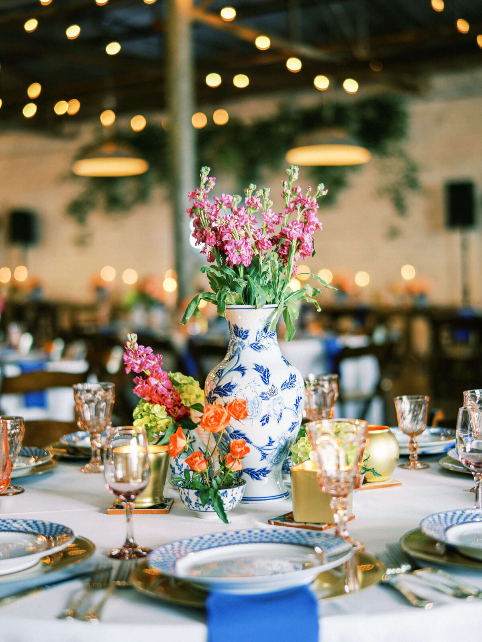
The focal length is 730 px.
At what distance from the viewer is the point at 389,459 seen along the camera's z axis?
144cm

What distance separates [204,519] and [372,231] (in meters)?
8.06

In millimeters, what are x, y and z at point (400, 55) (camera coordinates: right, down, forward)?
(1645, -2748, 7555)

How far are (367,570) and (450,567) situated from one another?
12 centimetres

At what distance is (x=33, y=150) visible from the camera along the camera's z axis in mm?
11617

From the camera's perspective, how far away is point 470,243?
333 inches

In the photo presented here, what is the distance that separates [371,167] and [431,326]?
3.13 metres

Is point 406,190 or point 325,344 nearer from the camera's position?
point 325,344

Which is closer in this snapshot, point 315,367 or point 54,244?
point 315,367

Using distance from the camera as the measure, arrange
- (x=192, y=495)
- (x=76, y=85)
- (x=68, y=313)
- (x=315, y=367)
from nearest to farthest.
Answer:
(x=192, y=495) < (x=315, y=367) < (x=76, y=85) < (x=68, y=313)

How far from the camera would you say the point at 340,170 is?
906 centimetres

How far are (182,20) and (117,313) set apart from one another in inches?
188

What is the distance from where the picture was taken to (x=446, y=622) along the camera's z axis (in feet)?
2.86

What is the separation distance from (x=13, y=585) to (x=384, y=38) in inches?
295

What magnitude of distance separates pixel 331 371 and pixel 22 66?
777 centimetres

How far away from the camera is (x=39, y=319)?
1004 centimetres

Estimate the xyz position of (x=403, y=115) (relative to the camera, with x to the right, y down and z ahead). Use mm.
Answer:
(1940, -2460, 8758)

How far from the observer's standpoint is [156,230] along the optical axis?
10461 millimetres

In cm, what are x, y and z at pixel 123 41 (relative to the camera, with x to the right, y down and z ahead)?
(-144, -343, 897)

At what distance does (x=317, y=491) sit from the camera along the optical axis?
117 centimetres

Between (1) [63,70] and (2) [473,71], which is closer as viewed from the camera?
(2) [473,71]

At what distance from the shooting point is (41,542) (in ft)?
3.61

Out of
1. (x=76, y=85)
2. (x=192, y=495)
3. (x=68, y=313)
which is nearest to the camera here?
(x=192, y=495)
